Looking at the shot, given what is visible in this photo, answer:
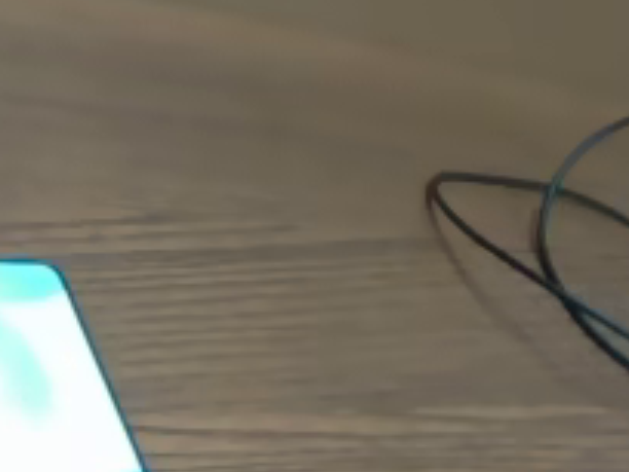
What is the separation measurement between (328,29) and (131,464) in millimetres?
509

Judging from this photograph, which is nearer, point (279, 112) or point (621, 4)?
point (279, 112)

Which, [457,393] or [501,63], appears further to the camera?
[501,63]

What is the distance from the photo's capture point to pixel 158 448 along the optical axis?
346 millimetres

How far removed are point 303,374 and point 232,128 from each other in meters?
0.196

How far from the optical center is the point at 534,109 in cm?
82.9

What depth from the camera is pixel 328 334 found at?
0.448 m

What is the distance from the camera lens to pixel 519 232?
62.2 centimetres

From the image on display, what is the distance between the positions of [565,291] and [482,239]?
5.1 cm

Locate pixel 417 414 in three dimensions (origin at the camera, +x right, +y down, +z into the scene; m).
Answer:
(0.039, 0.072, 0.431)

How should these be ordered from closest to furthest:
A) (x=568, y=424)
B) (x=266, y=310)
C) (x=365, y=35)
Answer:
(x=266, y=310) → (x=568, y=424) → (x=365, y=35)

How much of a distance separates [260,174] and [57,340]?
211mm

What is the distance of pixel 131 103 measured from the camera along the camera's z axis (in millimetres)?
539

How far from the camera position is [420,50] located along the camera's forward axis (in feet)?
2.718

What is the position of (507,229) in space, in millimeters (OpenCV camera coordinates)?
(108, -5, 618)

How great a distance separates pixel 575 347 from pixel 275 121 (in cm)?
20.2

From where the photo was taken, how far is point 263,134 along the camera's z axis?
579mm

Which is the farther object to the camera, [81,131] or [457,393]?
[81,131]

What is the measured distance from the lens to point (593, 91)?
3.095 ft

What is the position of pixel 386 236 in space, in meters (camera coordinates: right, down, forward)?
(0.036, -0.001, 0.547)

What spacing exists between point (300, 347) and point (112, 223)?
9.7cm

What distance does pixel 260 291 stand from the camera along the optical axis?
45.0 cm

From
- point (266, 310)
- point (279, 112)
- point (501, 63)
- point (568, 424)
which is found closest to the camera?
point (266, 310)
